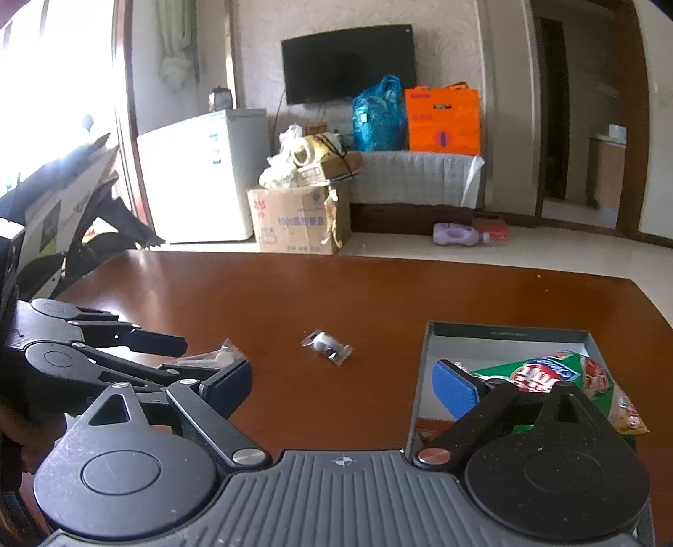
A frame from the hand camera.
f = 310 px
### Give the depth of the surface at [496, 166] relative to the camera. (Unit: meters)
1.875 m

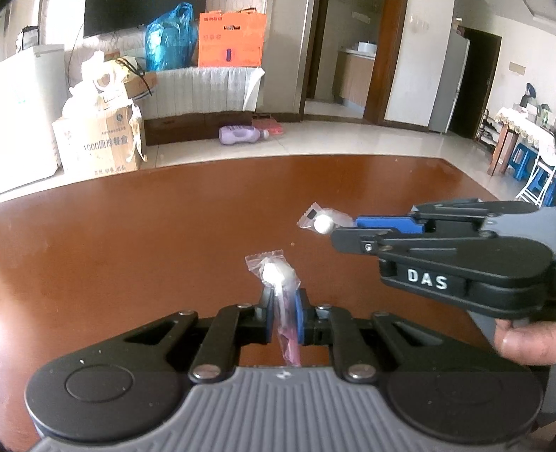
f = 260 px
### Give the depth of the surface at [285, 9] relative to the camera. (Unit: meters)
1.543 m

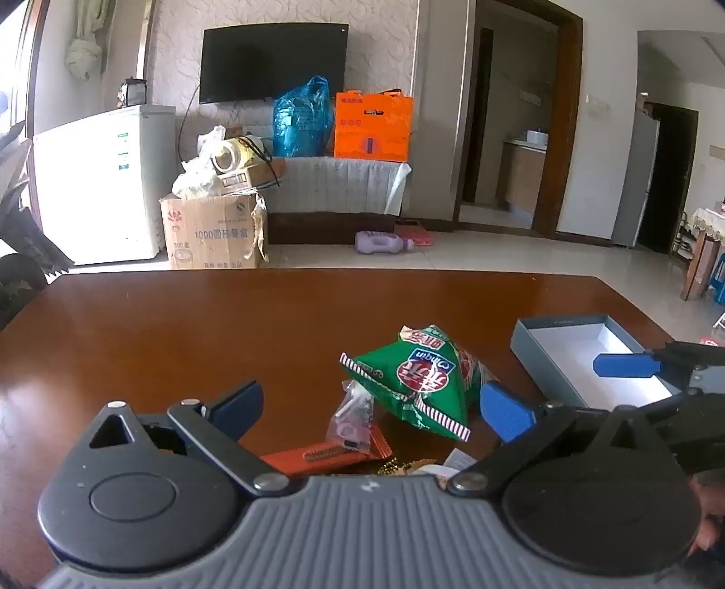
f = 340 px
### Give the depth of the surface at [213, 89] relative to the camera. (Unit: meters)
1.676 m

